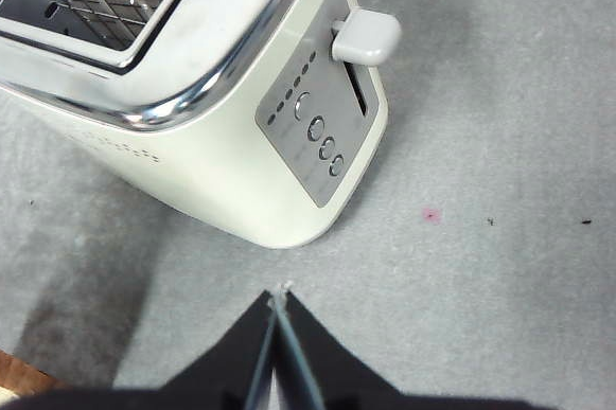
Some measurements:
> Suppose a straight sweep across the picture passes the lever and then the toaster. Does it end on the left or right side?
(A) right
(B) left
B
> If the picture were rotated 90 degrees clockwise, would the toaster appear above or below the button at (315, 129)?
(A) above
(B) below
A
